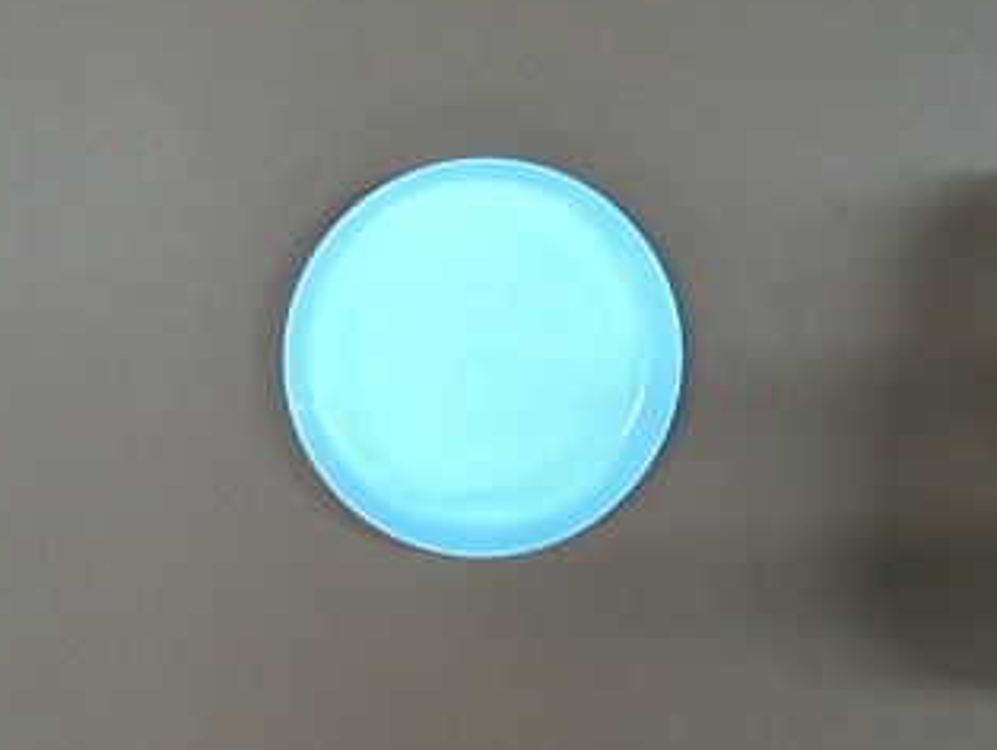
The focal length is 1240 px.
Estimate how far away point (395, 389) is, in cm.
58.7
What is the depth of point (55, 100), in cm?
57.0
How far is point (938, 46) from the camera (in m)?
0.579
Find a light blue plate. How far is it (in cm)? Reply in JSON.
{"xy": [484, 347], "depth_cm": 58.7}
